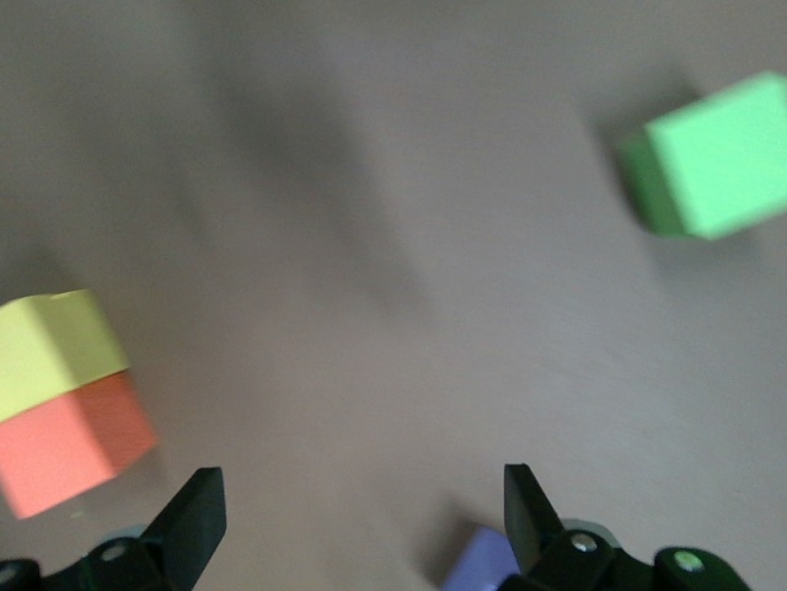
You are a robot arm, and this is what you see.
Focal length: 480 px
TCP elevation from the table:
158 millimeters
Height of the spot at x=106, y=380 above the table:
19 millimeters
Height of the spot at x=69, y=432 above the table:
58 millimeters
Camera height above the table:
313 millimeters
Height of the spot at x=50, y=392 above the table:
58 millimeters
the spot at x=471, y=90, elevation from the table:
0 millimeters
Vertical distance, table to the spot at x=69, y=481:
58 millimeters
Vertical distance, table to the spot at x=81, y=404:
48 millimeters
